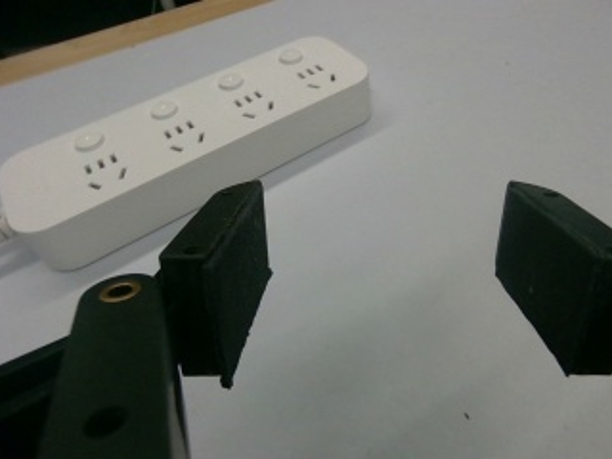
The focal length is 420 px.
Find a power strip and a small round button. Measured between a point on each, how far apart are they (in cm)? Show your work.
Power strip: pixel (113, 178), depth ≈ 20.1 cm
Small round button: pixel (163, 109), depth ≈ 23.0 cm
Offset across the image ≈ 4.3 cm
Depth offset = 23.0 − 20.1 = 2.9 cm
Total distance = √(offset across the image² + depth offset²) = √(4.3² + 2.9²) = 5.2 cm
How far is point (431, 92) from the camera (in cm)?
28.6
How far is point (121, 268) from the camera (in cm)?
20.8
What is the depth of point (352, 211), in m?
0.222
